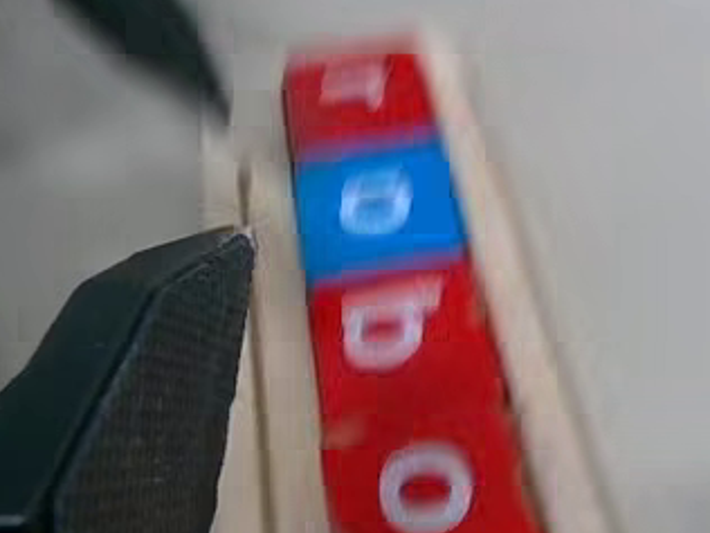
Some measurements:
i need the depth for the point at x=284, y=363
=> 170 mm.
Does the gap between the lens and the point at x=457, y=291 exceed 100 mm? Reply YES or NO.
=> YES.
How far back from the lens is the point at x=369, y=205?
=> 179 mm.
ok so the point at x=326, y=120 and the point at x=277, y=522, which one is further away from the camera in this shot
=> The point at x=326, y=120.
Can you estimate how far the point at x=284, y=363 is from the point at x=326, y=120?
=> 56 mm.
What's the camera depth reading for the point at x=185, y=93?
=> 164 mm.
